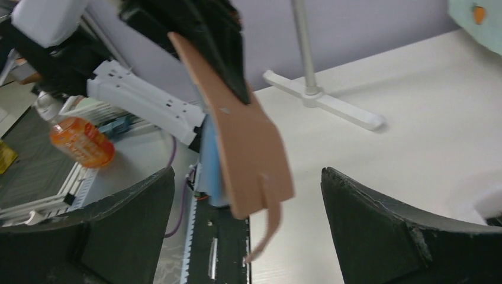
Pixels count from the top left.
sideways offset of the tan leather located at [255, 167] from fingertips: 6 millimetres right
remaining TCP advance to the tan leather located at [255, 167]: 26 millimetres
